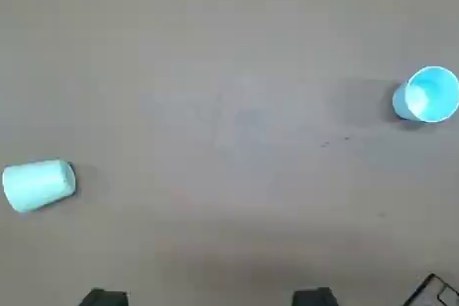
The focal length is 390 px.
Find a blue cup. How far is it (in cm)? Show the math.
Location: (428, 98)
Endpoints: (427, 66), (427, 122)
Size in pixels = 122 - 66 = 56 px
Real size ~ 7.9 cm
Distance = focal length * real size / size in pixels = 390 * 7.9 / 56 = 55.0 cm
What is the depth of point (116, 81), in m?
0.614
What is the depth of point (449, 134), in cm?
60.9
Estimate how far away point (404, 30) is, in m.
0.599
